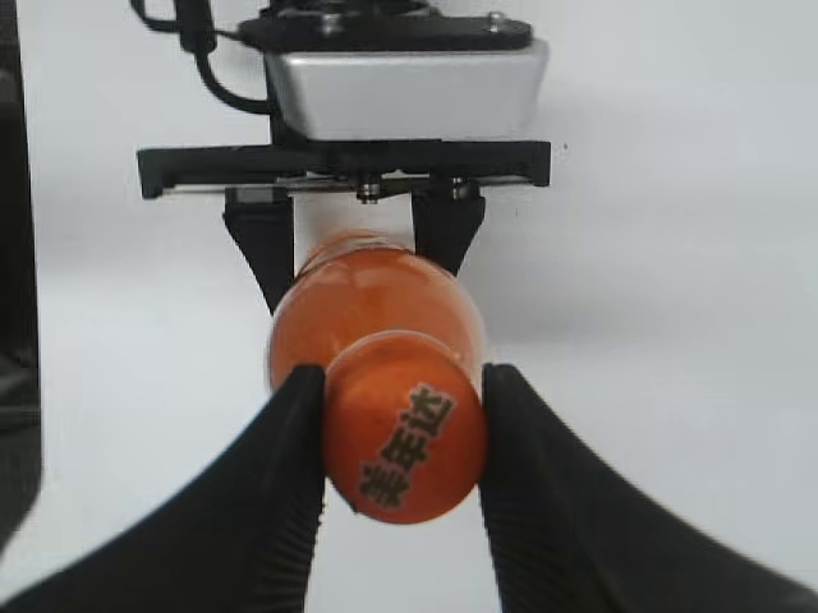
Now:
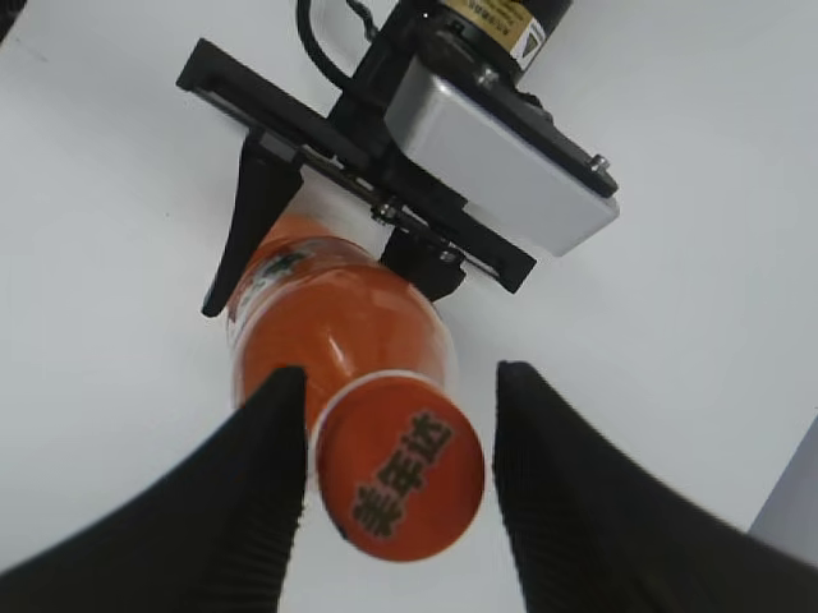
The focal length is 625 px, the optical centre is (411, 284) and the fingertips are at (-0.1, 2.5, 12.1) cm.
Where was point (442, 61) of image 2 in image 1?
[283, 38]
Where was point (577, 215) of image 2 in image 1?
[504, 81]
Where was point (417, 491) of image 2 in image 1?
[422, 463]
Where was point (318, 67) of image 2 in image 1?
[240, 108]
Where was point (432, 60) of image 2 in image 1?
[275, 43]
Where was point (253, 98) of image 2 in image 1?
[213, 169]
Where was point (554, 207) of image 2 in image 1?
[477, 93]
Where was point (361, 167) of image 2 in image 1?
[323, 168]
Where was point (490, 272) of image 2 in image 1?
[516, 181]
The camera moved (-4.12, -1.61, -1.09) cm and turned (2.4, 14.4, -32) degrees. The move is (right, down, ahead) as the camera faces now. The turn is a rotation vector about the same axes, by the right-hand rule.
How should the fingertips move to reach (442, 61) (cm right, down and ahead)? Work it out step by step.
In image 1: (283, 38)
Lens distortion: small
Without the rotation = (283, 38) rotated by (-2.4, -14.4, 32) degrees = (275, -21)
Parallax in x = 275 − 442 = -167 px
Pixels from centre = 275 − 411 = -136 px
Depth = (focal length × move right − pixels from centre × move ahead) / parallax = (625 × (-4.12) − (-136) × (-1.09)) / (-167) = (-2575 − 148.24) / (-167) = -2723.24 / (-167) = 16.3 cm
Right of the camera = (x − centre x) × depth / focal length = (442 − 411) × 16.3 / 625 = 0.8 cm
Down from the camera = (y − centre y) × depth / focal length = (61 − 284) × 16.3 / 625 = -5.8 cm
From the fingertips = (right, down, depth) − fingertips = (0.8, -5.8, 16.3) − (-0.1, 2.5, 12.1) = (0.9, -8.3, 4.2) cm
Between the fingers? no
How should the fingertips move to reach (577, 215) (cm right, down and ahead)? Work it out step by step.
In image 1: (504, 81)
Lens distortion: small
Without the rotation = (504, 81) rotated by (-2.4, -14.4, 32) degrees = (437, 148)
Parallax in x = 437 − 577 = -140 px
Pixels from centre = 437 − 411 = 26 px
Depth = (focal length × move right − pixels from centre × move ahead) / parallax = (625 × (-4.12) − 26 × (-1.09)) / (-140) = (-2575 − (-28.34)) / (-140) = -2546.66 / (-140) = 18.2 cm
Right of the camera = (x − centre x) × depth / focal length = (577 − 411) × 18.2 / 625 = 4.8 cm
Down from the camera = (y − centre y) × depth / focal length = (215 − 284) × 18.2 / 625 = -2.0 cm
From the fingertips = (right, down, depth) − fingertips = (4.8, -2.0, 18.2) − (-0.1, 2.5, 12.1) = (4.9, -4.5, 6.1) cm
Between the fingers? no
